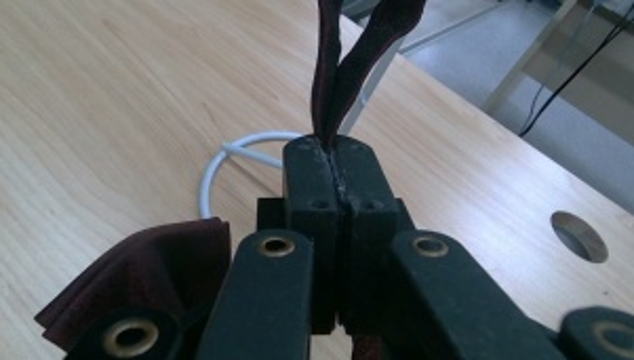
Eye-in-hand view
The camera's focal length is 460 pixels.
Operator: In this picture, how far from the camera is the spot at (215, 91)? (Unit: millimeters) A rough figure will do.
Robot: 336 millimetres.
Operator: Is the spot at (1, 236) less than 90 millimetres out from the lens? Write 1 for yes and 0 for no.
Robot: 0
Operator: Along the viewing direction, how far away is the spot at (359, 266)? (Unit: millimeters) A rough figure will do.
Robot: 82 millimetres.
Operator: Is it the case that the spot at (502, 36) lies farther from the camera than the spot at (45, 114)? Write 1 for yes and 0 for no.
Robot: 1
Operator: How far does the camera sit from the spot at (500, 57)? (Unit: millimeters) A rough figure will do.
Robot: 2297 millimetres.
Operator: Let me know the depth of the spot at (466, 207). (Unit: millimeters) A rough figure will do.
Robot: 350 millimetres.
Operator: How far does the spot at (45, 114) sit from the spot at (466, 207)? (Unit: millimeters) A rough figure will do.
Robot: 294 millimetres.
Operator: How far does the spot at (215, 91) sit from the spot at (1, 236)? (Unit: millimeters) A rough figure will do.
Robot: 173 millimetres.
